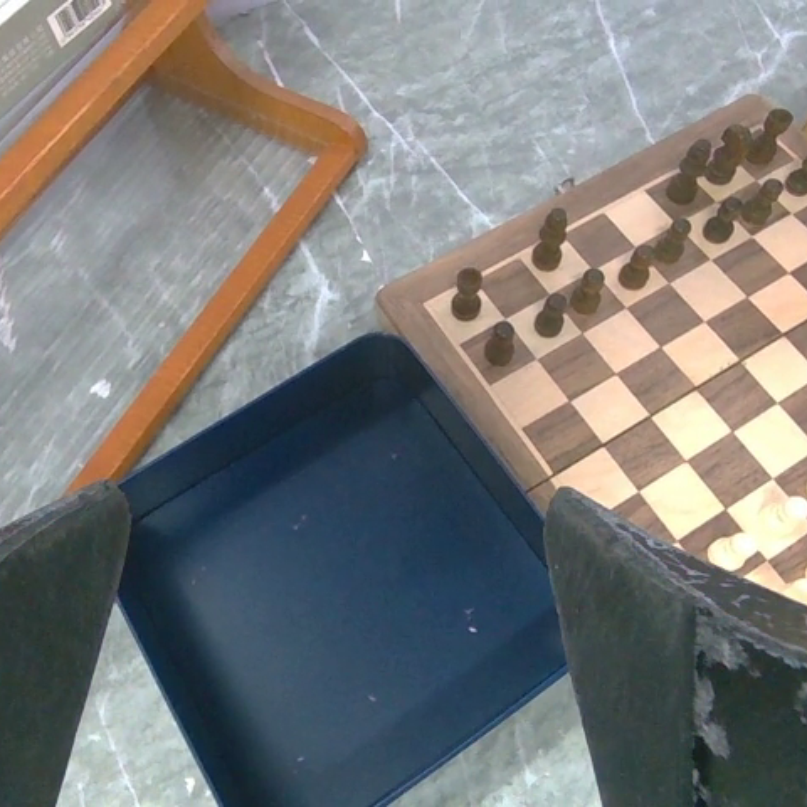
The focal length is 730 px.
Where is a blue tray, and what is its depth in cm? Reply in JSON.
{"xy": [337, 592], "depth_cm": 37.6}
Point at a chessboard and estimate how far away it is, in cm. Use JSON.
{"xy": [718, 357], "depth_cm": 39.2}
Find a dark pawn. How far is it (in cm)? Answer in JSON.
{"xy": [466, 303], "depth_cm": 40.3}
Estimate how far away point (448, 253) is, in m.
0.430
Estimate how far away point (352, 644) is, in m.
0.366
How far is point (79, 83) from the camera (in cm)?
31.3
